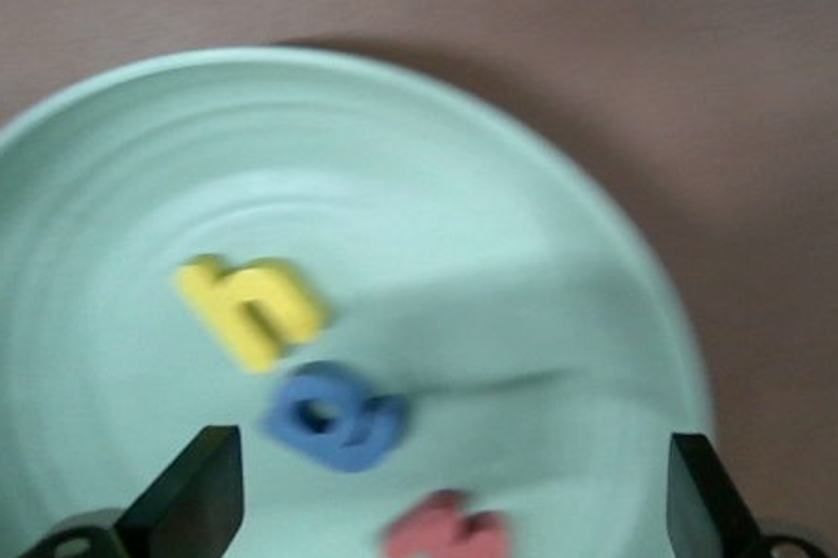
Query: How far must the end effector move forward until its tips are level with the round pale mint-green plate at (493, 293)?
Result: 0.8 inches.
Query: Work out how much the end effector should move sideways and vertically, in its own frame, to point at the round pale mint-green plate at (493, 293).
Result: Right: 0.3 inches, up: 1.4 inches.
